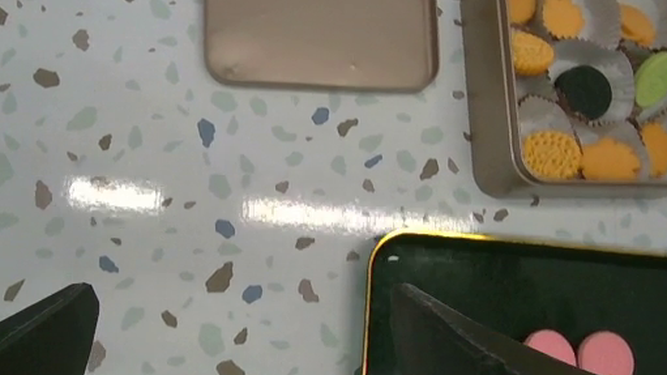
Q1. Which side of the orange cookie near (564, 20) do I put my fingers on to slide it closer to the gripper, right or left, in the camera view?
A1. right

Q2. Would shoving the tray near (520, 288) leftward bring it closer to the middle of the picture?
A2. yes

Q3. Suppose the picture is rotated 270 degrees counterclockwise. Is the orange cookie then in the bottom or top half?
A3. bottom

